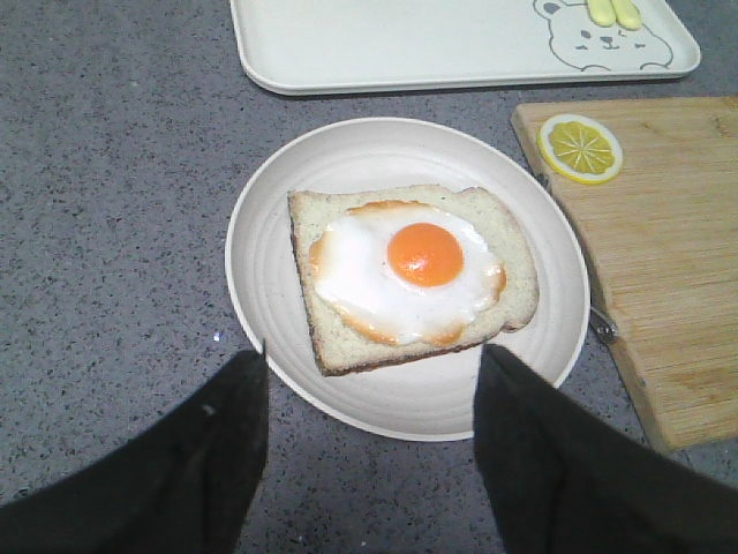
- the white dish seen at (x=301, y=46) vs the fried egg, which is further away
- the white dish
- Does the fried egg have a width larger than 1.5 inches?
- yep
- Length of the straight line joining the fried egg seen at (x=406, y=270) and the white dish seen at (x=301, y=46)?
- 8 inches
